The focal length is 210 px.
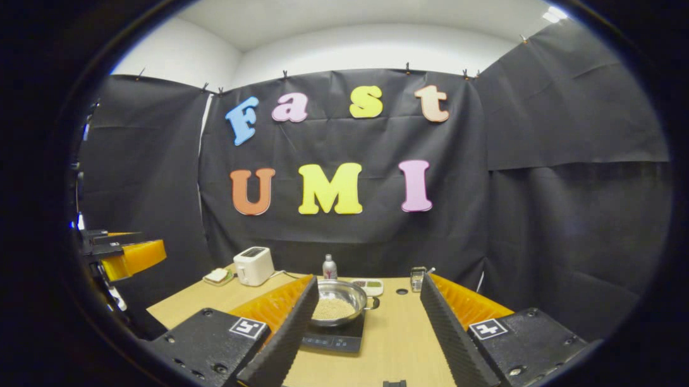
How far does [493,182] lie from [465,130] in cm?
36.4

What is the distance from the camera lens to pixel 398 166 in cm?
106.4

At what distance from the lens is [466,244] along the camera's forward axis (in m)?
0.932

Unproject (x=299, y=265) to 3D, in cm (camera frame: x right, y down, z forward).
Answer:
(-27.5, 48.0, 113.2)

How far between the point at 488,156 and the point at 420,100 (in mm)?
540

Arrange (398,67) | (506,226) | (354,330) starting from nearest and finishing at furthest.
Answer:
(354,330), (506,226), (398,67)

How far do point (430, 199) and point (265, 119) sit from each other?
1170 millimetres

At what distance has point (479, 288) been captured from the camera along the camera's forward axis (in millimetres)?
904

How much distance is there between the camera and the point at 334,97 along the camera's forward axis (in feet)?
3.801

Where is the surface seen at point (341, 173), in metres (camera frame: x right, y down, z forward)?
(-0.017, -0.127, 1.131)

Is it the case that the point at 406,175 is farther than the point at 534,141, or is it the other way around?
the point at 406,175

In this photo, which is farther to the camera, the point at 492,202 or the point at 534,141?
the point at 492,202

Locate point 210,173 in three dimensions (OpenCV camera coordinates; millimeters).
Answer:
(-978, -172, 1233)

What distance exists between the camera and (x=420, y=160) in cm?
102.5

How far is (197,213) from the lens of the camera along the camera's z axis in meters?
1.123

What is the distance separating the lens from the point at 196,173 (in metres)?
1.143

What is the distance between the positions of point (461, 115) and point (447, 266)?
3.185ft

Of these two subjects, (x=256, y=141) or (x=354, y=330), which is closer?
(x=354, y=330)

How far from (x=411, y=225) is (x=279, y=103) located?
121.9 cm

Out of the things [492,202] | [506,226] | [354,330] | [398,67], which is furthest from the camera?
[398,67]

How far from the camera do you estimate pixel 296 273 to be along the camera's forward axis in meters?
1.135

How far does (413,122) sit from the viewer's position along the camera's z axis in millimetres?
1035

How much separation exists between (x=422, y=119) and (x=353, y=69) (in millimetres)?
643
